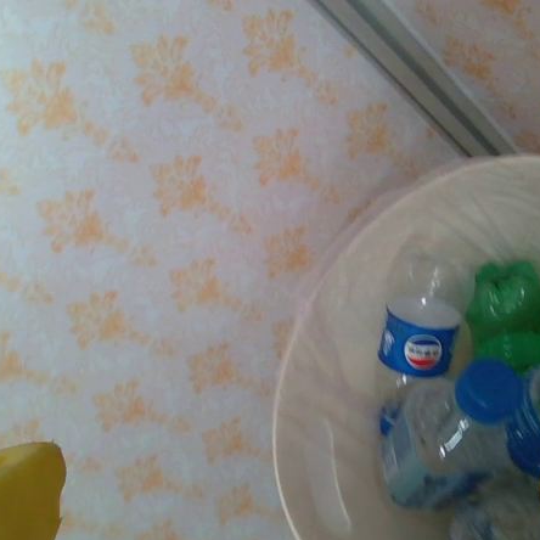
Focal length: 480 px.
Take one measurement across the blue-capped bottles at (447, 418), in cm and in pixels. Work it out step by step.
Physical span ≈ 7.1 cm
Opposite edges: (432, 379), (474, 487)
Span in pixels = sqrt((474 - 432)^2 + (487 - 379)^2) = 116 px
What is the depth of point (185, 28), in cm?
37.3
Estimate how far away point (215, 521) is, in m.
0.563
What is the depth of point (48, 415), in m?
0.441
